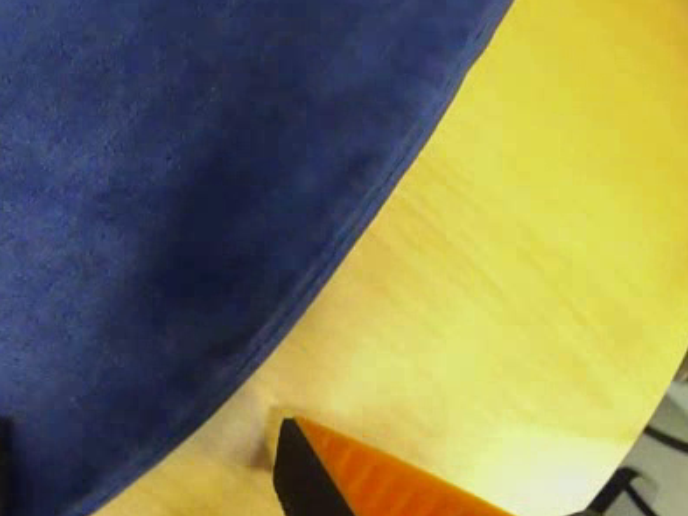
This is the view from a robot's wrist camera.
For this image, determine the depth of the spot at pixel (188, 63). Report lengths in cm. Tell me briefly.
Somewhere near 15.5 centimetres.
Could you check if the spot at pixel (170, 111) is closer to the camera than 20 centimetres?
Yes.
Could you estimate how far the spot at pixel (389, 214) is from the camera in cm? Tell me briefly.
I'd estimate 17.3 centimetres.
